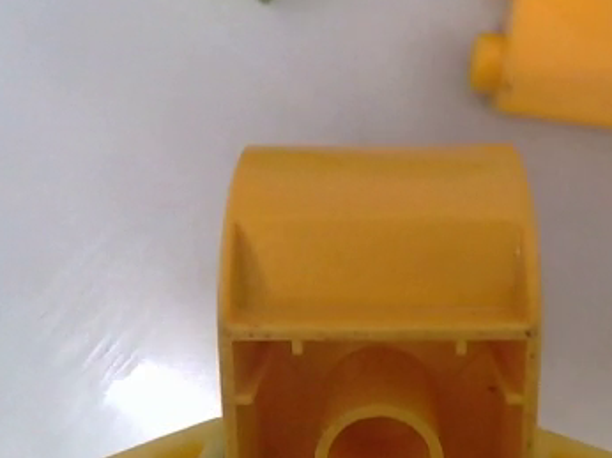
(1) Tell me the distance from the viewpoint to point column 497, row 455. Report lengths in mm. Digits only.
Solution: 77
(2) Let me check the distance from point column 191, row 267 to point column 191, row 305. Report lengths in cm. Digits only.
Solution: 0.7
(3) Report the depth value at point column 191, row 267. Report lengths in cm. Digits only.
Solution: 12.8
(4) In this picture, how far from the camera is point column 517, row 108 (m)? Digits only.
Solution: 0.103
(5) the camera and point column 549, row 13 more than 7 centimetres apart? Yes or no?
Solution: Yes.
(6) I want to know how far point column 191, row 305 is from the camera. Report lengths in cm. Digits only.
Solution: 12.9
